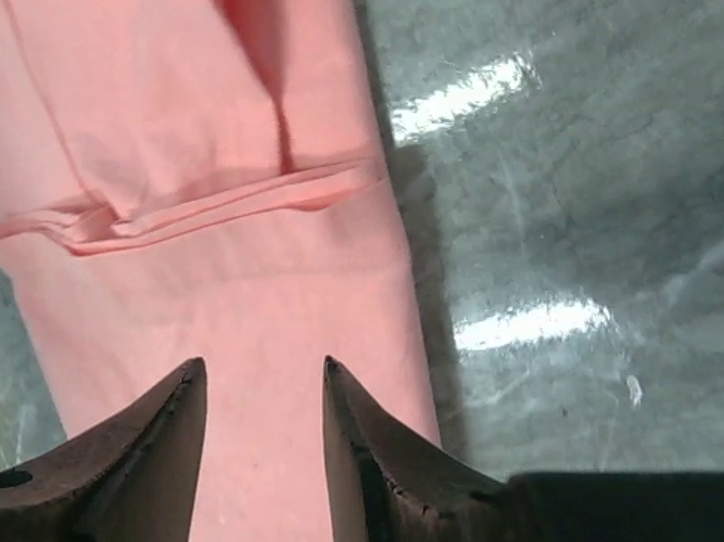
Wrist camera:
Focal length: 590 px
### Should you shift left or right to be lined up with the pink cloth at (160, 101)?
left

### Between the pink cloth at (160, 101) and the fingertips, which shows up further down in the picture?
the fingertips

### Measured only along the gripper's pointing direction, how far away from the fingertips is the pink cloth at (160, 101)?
about 11.5 cm

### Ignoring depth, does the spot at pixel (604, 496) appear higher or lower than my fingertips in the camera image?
lower

